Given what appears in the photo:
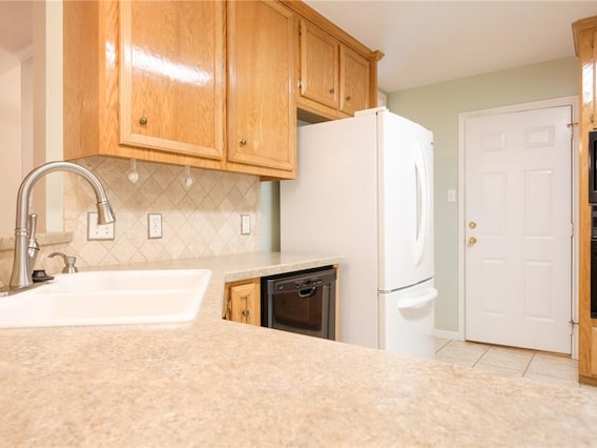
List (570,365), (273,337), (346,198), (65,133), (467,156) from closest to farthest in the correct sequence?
1. (273,337)
2. (65,133)
3. (346,198)
4. (570,365)
5. (467,156)

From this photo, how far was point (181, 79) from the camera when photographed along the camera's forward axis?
1.64 metres

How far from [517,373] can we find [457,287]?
922mm

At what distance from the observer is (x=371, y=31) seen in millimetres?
2687

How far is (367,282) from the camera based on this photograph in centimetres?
216

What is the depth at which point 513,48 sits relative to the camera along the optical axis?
303 cm

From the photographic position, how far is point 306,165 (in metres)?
2.43

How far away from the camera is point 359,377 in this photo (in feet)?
1.68

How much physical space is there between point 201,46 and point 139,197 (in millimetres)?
765

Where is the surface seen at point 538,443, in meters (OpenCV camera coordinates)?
(0.22, 0.20, 0.36)

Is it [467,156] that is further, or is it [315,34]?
[467,156]

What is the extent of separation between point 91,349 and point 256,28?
189cm

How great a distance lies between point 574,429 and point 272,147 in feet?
6.33

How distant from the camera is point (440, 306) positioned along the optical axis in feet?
12.3

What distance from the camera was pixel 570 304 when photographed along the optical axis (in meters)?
3.18

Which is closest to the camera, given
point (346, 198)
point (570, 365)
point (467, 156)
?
point (346, 198)

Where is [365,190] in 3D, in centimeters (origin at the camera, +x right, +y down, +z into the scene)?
(37, -19, 218)

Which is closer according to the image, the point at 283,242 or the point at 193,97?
the point at 193,97

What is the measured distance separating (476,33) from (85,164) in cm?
268

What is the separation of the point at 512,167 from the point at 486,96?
701 millimetres

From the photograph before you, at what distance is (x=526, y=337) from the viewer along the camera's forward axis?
337 cm

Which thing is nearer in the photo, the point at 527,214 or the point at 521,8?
the point at 521,8

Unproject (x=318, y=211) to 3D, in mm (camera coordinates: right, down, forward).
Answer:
(125, -74, 2381)
